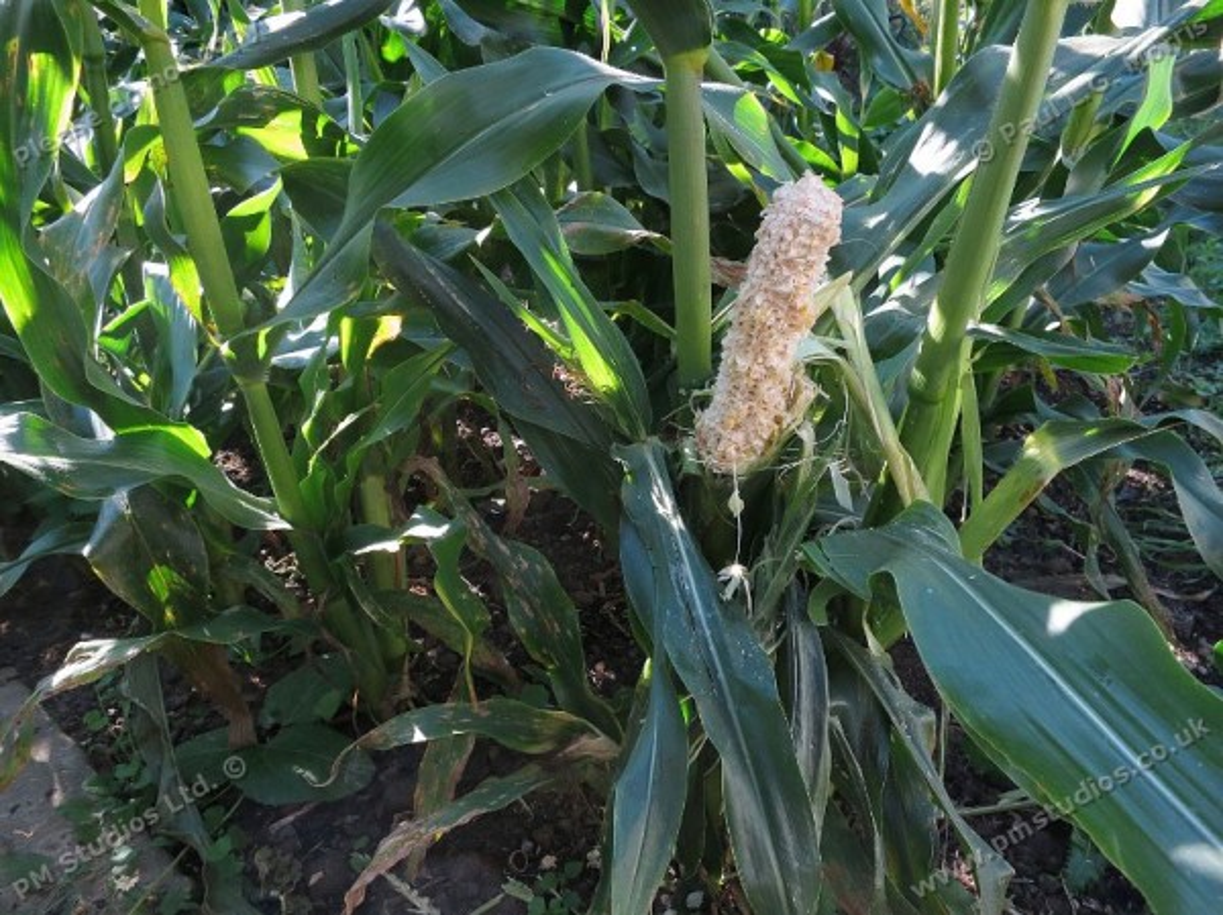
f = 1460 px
Input: Estimate the broad green leaf seen at (x=457, y=149)'s real width, not how big it looks in the image. Measure in mm. A rough figure will do. Number only.
Output: 78
Input: Estimate the exposed corn kernel's real width, not how big it looks in the image. Measure in mm. A rough figure will do. Number only.
Output: 43
Input: What's the distance to the exposed corn kernel from the camera position (mm)? A rough figure will do. Number only.
Output: 868
Input: what is distance of the plant stem seen at (x=245, y=365) to the camera
Measure in mm. A rough figure will do. Number only.
Output: 1053
Input: Looking at this picture, how long is the exposed corn kernel (mm)? A rough figure will do. Number only.
Output: 183
